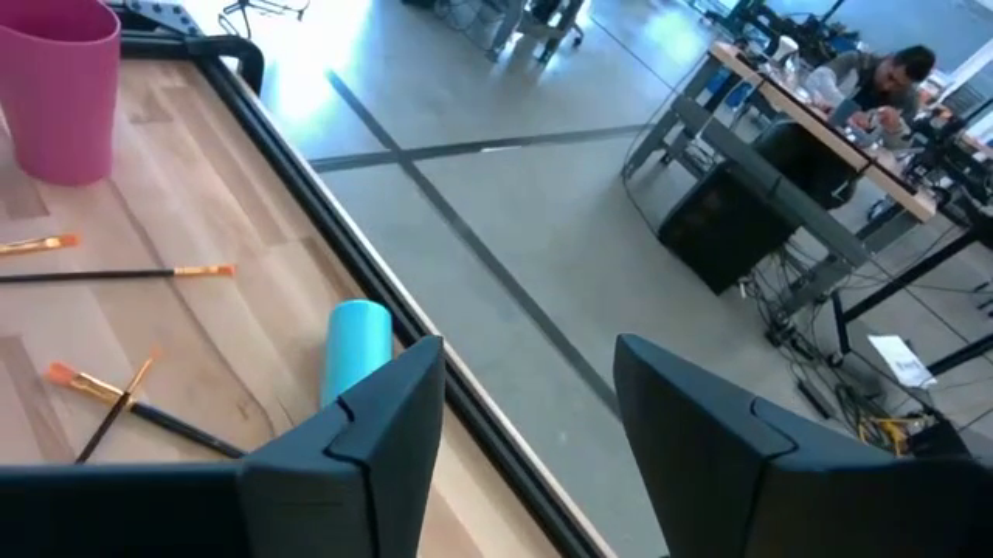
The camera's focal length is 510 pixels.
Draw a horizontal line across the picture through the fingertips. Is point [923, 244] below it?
no

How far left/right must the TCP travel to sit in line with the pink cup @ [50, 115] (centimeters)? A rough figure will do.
33 cm left

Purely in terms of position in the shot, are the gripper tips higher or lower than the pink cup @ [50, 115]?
lower

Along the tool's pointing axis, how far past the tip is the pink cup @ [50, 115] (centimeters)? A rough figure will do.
27 cm

